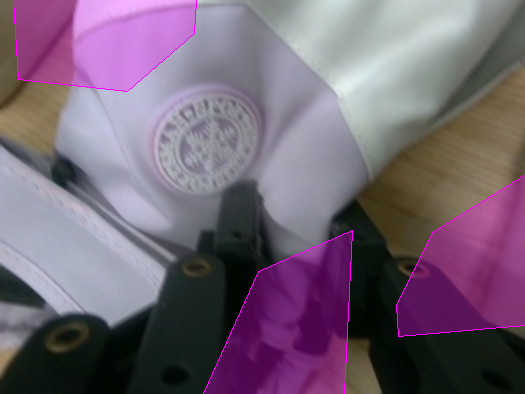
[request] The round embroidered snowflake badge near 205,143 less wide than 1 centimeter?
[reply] no
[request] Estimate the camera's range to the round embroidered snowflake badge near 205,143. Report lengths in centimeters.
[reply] 8 centimeters
